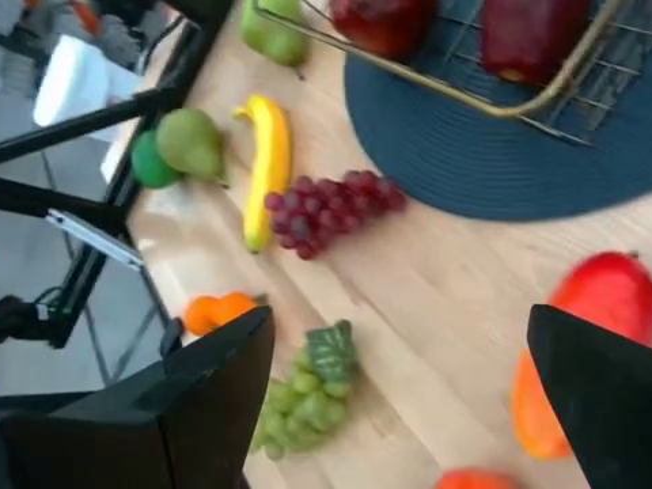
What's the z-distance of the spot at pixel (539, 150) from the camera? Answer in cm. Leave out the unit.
29.9
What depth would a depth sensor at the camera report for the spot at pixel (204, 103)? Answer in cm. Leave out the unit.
64.2
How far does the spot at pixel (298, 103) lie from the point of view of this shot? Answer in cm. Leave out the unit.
49.7
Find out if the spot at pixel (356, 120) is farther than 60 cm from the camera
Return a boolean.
false
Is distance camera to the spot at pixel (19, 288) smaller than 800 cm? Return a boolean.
true
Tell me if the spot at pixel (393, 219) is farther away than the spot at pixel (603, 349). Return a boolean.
true
